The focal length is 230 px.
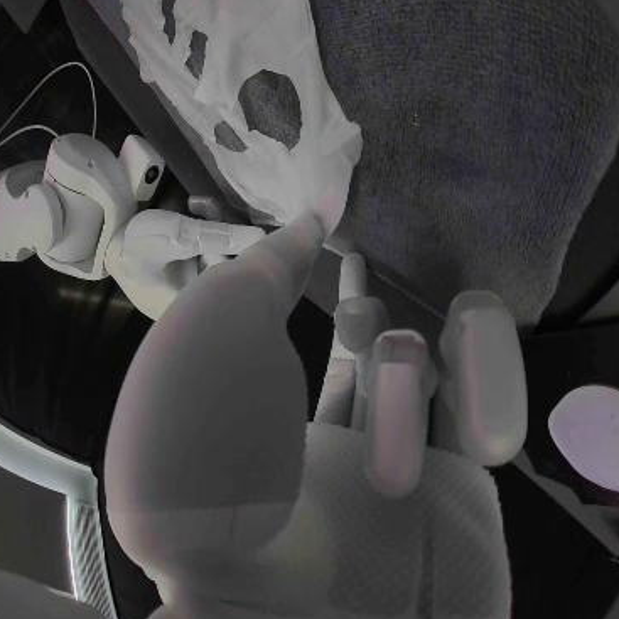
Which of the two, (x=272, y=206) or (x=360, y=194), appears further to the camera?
(x=272, y=206)

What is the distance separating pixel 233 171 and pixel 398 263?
145 millimetres

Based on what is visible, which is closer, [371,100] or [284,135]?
[371,100]

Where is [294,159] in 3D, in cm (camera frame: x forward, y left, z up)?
(11.2, 0.8, 6.3)

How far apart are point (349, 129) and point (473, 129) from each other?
0.143 feet

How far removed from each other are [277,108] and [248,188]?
0.302ft

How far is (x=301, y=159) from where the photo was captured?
0.107m

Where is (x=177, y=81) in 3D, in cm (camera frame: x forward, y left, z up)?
(11.9, 9.4, 13.4)

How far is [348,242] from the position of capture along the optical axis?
0.137 metres

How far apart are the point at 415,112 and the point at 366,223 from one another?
0.058 m

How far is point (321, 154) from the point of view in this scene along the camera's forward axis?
92 mm

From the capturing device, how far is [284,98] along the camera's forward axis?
8.4 cm

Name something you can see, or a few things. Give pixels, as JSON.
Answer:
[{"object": "mask", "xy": [233, 31]}]

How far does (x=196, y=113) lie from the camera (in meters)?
0.142

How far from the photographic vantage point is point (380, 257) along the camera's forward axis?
12.2cm

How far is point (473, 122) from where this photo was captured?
4.3cm

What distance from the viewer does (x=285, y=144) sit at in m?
0.108

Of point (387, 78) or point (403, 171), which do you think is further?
point (403, 171)
